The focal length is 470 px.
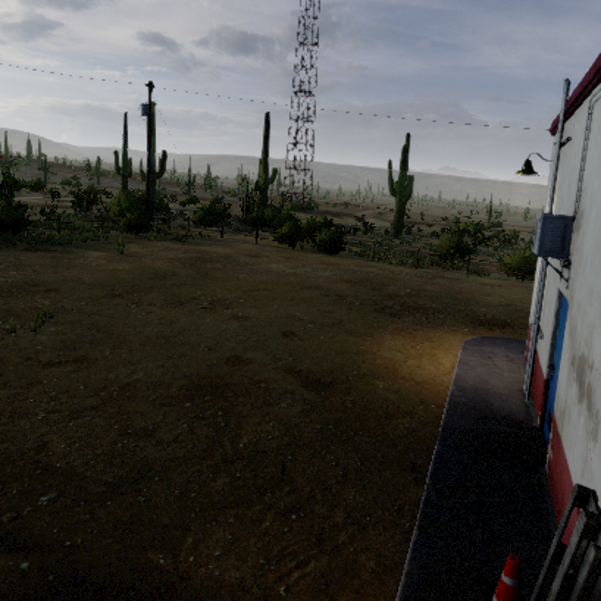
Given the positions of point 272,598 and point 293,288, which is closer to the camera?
point 272,598

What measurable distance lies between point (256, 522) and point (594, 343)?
3.67 m

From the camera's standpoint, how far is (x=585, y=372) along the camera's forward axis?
14.3 feet

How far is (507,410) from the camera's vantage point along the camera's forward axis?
7643 mm

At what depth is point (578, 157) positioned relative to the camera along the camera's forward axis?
5.96 metres

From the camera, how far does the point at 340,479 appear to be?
5.72 m

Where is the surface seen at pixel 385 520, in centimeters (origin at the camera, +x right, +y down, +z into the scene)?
(90, 225, 508)

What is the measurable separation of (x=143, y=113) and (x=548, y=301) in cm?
2707

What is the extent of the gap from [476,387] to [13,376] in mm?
7759

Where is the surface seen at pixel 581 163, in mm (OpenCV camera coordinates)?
(3600, -1752, 5608)

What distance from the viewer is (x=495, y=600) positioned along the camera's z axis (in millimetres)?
3720

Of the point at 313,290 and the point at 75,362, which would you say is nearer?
the point at 75,362

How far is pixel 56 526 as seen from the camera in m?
4.86

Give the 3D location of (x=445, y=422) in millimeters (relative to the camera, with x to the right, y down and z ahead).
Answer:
(2215, 1808, 7170)

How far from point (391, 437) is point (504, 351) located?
200 inches

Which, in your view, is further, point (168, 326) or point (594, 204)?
point (168, 326)

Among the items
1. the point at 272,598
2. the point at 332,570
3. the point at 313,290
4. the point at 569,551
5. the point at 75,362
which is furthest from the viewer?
the point at 313,290

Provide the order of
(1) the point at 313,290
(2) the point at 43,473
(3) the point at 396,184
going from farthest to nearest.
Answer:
(3) the point at 396,184 → (1) the point at 313,290 → (2) the point at 43,473

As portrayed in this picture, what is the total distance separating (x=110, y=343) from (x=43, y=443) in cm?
377

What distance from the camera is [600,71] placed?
15.6 feet

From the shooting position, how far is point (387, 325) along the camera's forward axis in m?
12.0

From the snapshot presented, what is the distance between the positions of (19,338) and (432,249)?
2947 cm

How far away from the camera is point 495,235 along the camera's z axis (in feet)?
235
